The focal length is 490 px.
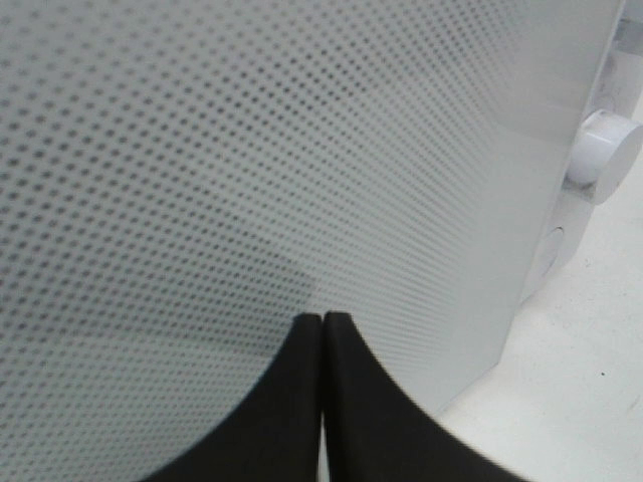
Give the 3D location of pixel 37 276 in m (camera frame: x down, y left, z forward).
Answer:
(0.010, 0.047, 0.084)

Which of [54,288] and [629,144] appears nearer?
[54,288]

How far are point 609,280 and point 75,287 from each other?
0.328 m

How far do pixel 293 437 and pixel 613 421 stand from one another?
0.802 feet

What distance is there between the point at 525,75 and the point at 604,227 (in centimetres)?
25.3

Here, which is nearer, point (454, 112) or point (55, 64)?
point (55, 64)

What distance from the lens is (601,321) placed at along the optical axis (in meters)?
0.296

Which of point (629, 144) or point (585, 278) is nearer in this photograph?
point (629, 144)

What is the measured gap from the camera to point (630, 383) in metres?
0.264

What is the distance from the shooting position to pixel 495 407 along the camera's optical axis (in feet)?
0.844

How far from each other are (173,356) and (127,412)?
0.049ft

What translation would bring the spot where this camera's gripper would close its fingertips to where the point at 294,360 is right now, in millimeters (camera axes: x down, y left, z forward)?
(-5, 5, -29)

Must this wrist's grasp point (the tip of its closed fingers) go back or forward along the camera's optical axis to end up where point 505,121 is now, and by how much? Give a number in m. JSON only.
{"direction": "forward", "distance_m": 0.041}

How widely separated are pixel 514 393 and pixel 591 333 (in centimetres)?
6.6

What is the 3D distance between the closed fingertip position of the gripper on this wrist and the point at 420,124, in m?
0.064

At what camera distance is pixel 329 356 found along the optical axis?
95mm

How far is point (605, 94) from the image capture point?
8.83 inches

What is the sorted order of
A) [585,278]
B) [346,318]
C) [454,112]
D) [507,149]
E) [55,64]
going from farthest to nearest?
[585,278]
[507,149]
[454,112]
[346,318]
[55,64]

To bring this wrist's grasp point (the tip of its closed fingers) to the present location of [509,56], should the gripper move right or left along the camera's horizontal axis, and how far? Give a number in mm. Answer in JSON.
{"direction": "right", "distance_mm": 56}

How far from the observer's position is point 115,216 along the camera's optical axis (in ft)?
0.287

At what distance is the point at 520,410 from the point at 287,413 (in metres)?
0.221

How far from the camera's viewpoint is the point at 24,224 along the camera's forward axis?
79mm

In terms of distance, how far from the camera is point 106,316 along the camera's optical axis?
0.095 m

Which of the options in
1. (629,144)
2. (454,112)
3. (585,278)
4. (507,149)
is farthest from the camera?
(585,278)

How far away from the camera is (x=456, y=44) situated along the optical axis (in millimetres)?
128

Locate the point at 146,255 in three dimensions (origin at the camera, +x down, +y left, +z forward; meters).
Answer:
(0.007, 0.033, 0.095)

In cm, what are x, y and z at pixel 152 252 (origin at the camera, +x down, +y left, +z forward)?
(0.6, 3.2, 9.5)
